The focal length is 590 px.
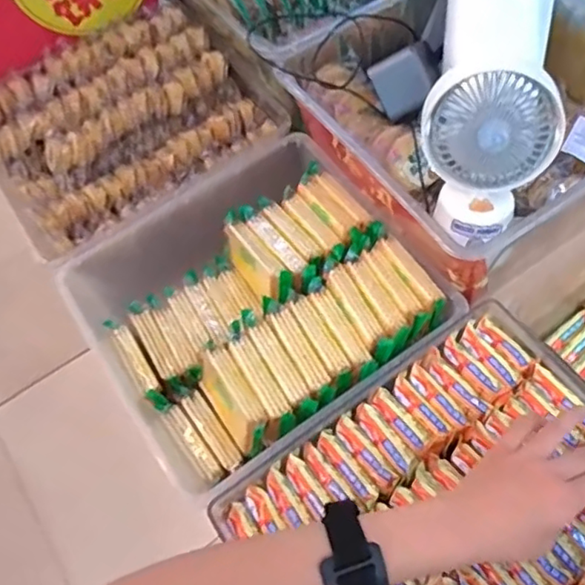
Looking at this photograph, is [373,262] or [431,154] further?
[373,262]

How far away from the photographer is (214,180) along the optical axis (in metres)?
0.67

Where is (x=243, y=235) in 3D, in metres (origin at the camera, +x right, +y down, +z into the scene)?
(-0.042, -0.054, 0.614)

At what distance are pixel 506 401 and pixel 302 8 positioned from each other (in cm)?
47.4

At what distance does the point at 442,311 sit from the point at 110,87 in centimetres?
47.2

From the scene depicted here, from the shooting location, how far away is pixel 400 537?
33.5cm

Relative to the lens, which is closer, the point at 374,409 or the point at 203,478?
the point at 374,409

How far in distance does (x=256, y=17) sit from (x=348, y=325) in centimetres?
35.3

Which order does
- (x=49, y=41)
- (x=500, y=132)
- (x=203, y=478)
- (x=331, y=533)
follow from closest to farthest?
1. (x=331, y=533)
2. (x=500, y=132)
3. (x=203, y=478)
4. (x=49, y=41)

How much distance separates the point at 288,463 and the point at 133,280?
0.30m

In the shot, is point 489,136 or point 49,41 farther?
point 49,41

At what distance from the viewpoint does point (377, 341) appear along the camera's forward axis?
51.4 centimetres

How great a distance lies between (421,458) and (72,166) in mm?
505

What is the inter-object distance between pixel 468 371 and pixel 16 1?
645 millimetres

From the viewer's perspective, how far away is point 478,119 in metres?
0.44

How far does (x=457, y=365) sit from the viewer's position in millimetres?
500

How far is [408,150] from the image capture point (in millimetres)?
563

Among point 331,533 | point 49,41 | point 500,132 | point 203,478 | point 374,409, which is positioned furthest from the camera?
point 49,41

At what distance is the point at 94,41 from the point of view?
79.5 cm

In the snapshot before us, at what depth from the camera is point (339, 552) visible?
1.101 ft

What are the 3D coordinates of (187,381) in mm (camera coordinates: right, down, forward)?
(-95, 89, 603)

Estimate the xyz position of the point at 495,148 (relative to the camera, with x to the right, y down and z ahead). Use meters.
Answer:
(0.158, -0.110, 0.442)

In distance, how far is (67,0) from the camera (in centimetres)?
78.1
